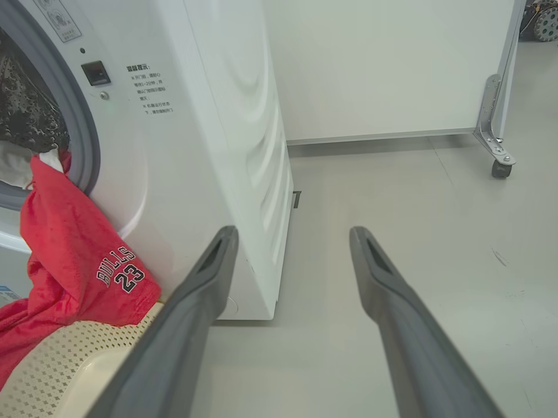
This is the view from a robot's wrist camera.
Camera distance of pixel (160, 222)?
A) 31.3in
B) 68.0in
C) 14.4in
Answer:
C)
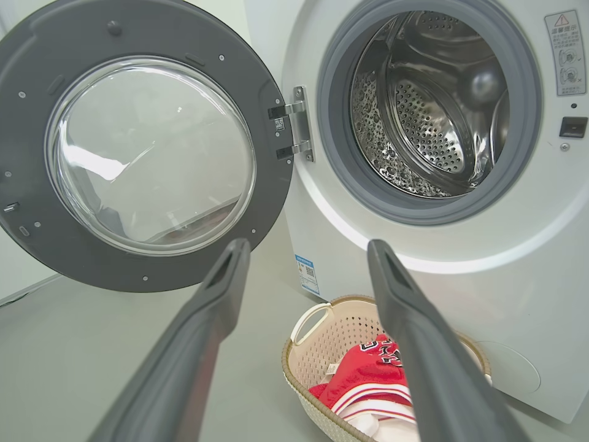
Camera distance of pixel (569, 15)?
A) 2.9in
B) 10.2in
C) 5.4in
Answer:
B)
